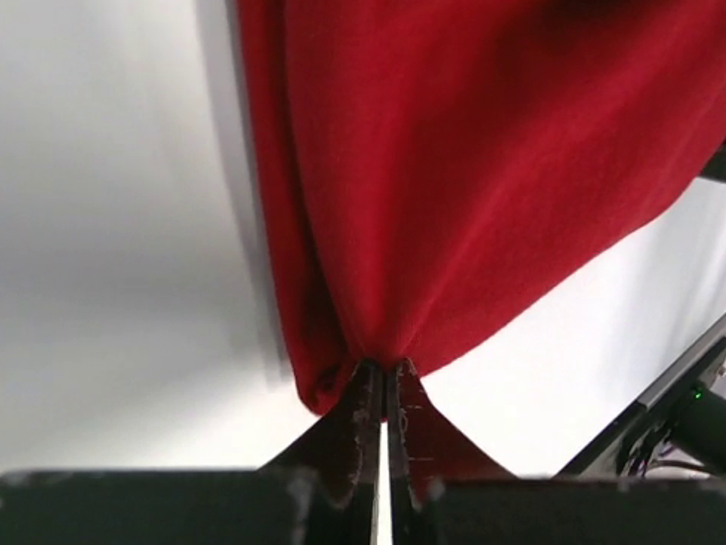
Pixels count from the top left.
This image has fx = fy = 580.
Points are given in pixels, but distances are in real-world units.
The distance separating the spot at pixel <141, 45> and the spot at pixel <77, 89> is roughly 0.5 inches.
The spot at pixel <529, 180> is more remote from the camera than the spot at pixel <125, 421> by 2.1 inches.
The spot at pixel <226, 76> appears at a camera distance of 4.4 inches.
The straight-line distance between the spot at pixel <529, 180> and the spot at pixel <226, 76> is 4.1 inches.
Ranking the spot at pixel <141, 45> and the spot at pixel <722, 175> by depth, the farther comes out as the spot at pixel <722, 175>.
